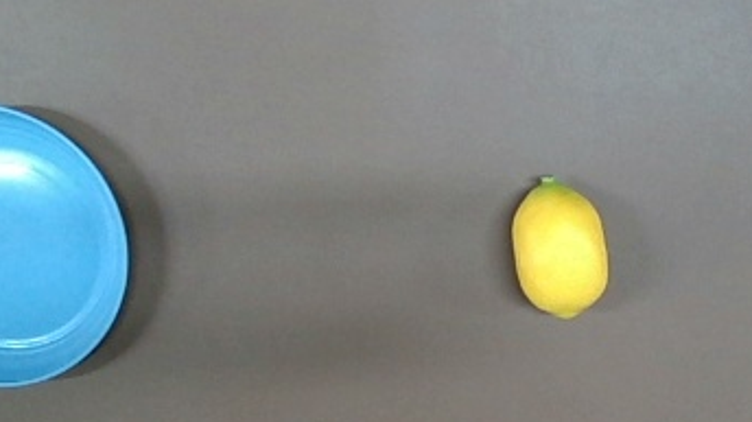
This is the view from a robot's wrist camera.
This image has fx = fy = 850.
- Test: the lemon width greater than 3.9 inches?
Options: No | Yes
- No
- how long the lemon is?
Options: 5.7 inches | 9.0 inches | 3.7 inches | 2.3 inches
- 3.7 inches
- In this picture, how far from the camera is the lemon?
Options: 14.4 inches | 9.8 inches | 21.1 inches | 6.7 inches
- 21.1 inches
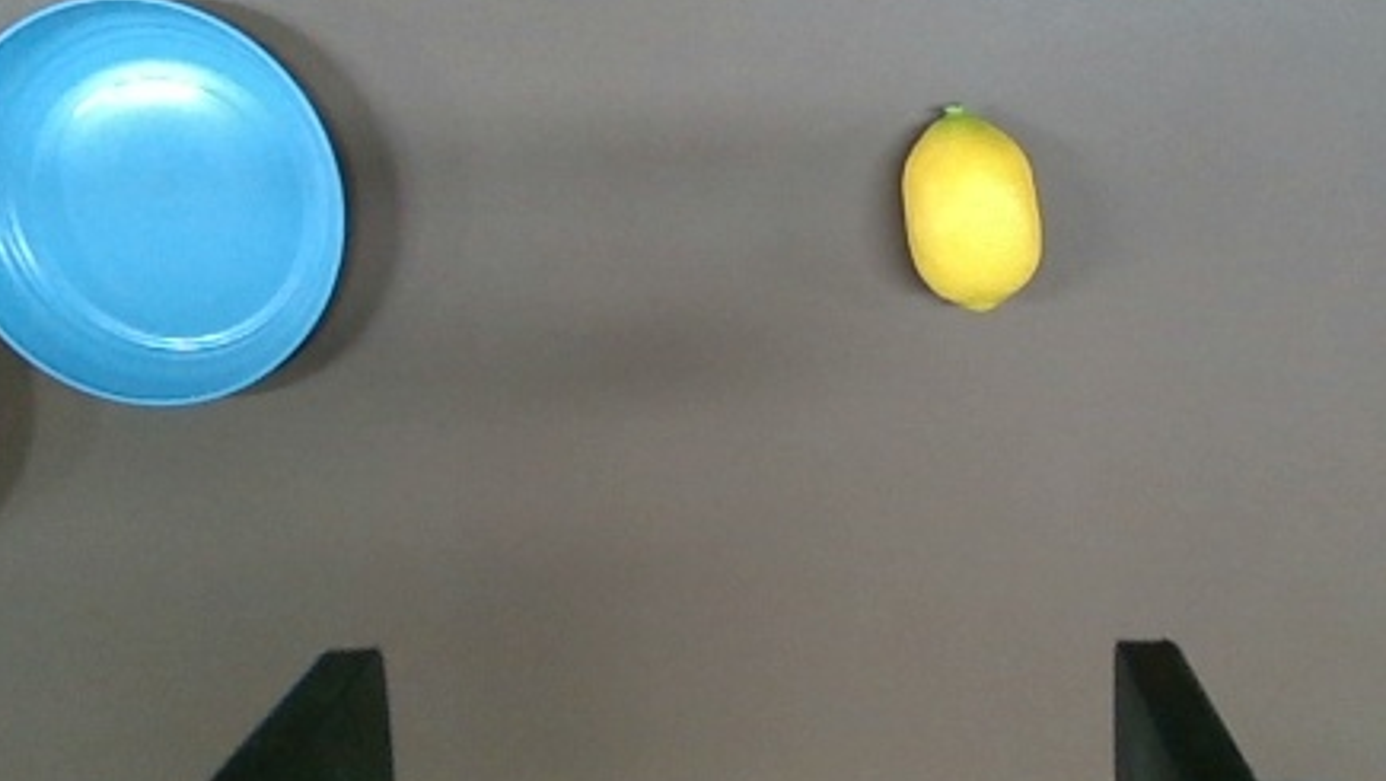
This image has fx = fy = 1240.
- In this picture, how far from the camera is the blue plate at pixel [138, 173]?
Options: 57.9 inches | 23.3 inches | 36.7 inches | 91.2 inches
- 23.3 inches
